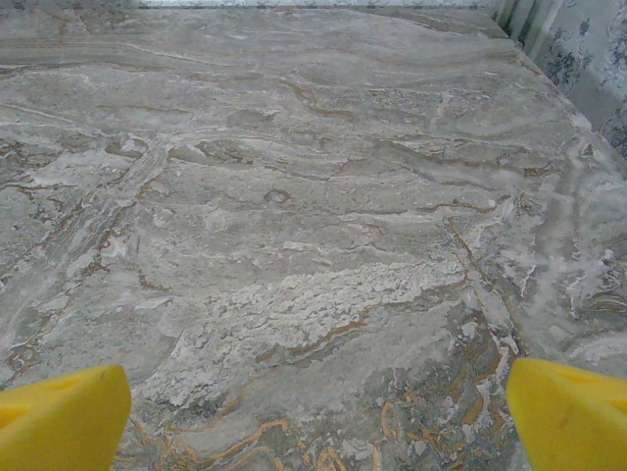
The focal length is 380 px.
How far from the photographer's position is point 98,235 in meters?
0.193

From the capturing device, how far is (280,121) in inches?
10.13

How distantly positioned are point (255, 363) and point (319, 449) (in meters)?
0.040

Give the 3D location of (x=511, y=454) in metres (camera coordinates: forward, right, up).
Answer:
(0.137, 0.071, -0.079)

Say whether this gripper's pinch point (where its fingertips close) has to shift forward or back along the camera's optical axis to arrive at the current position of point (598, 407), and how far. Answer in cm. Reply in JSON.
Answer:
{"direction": "back", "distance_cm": 2.7}

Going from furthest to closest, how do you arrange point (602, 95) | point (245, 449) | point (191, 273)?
1. point (602, 95)
2. point (191, 273)
3. point (245, 449)

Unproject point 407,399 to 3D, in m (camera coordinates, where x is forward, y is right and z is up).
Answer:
(0.148, 0.035, -0.064)

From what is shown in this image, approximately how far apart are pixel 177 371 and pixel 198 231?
0.073 m

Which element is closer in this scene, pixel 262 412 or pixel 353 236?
pixel 262 412

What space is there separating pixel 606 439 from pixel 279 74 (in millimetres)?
290

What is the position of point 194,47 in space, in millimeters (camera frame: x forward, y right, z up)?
(309, -99, 152)

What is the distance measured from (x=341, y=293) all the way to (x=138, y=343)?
0.090 meters

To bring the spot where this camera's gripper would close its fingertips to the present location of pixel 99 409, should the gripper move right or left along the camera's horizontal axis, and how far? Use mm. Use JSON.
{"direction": "left", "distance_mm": 48}

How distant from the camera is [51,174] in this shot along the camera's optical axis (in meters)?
0.215

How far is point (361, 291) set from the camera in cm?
18.0

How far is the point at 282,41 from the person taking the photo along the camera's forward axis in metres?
0.325

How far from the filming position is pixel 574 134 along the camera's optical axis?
26.7 cm

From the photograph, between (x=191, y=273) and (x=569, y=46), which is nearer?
(x=191, y=273)

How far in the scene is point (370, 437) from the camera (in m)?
0.138

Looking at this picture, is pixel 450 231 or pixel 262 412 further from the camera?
pixel 450 231

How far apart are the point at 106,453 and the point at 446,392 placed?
120 mm

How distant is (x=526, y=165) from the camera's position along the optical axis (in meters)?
0.242

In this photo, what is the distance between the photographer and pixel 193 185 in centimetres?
21.7

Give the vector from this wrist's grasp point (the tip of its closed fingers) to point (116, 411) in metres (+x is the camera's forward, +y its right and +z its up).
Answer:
(-0.005, -0.048, -0.006)

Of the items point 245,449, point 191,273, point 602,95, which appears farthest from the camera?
point 602,95

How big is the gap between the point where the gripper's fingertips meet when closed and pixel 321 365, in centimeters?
6.3
